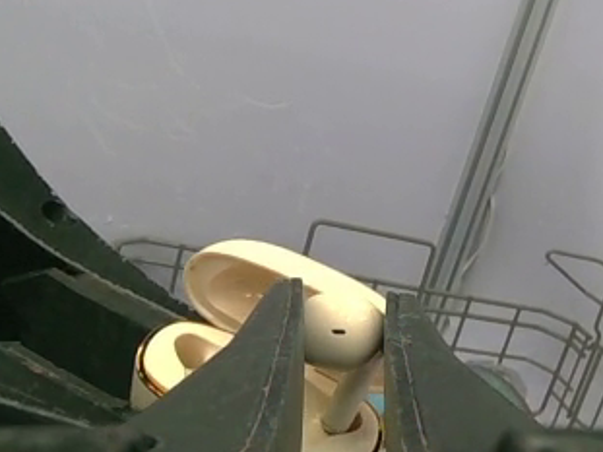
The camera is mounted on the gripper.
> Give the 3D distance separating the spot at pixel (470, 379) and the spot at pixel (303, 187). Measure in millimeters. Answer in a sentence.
The vector from the spot at pixel (470, 379) to the spot at pixel (303, 187) has a length of 683 millimeters.
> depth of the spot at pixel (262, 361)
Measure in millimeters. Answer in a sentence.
Looking through the camera, the spot at pixel (262, 361) is about 104 millimeters away.
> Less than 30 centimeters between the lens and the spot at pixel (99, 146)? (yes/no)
No.
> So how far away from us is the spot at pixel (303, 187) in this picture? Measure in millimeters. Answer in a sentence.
Seen from the camera, the spot at pixel (303, 187) lies at a depth of 777 millimeters.
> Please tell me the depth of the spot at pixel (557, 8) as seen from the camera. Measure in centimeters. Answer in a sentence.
Measured from the camera, the spot at pixel (557, 8) is 84.1 centimeters away.
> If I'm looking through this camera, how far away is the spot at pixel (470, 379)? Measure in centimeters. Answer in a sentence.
From where the picture was taken, the spot at pixel (470, 379) is about 9.7 centimeters away.
